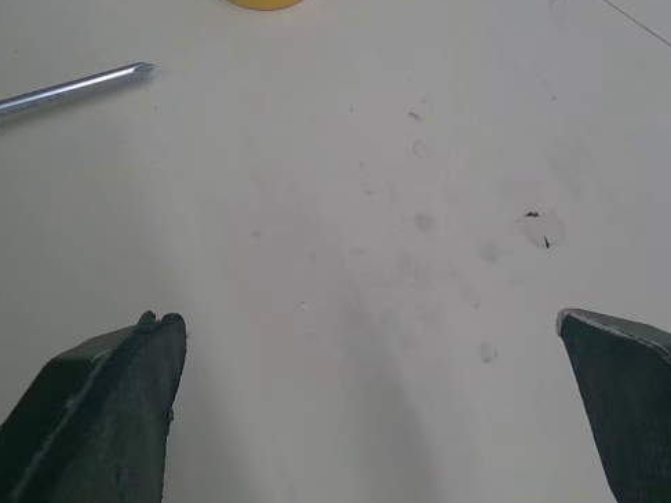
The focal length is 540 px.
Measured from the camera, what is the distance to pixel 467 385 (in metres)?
0.16

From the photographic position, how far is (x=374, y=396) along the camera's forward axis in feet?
0.50

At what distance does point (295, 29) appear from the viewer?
0.20 metres

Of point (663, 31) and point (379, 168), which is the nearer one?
point (379, 168)

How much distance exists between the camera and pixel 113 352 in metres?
0.07

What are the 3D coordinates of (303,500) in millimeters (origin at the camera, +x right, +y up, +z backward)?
(-8, -64, -137)

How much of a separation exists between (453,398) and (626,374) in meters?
0.08

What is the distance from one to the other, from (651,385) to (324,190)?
0.391ft

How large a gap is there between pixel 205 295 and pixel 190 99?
6.7cm

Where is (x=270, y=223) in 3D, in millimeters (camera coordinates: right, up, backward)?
(-20, 8, -167)

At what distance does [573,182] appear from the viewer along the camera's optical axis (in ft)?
0.63

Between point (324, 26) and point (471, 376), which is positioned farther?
point (324, 26)

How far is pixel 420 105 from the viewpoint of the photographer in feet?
0.64

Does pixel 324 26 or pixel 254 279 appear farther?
pixel 324 26

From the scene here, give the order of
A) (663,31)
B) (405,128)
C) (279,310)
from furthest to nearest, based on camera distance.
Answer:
(663,31)
(405,128)
(279,310)

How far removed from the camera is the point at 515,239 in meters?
0.18

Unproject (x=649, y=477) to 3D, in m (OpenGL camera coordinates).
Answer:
(0.043, -0.031, -0.072)

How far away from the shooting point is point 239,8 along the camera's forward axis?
0.20 metres

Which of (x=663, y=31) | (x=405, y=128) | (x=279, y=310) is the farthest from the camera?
(x=663, y=31)

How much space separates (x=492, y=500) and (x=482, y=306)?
0.185ft

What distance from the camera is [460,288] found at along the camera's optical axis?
0.17 m
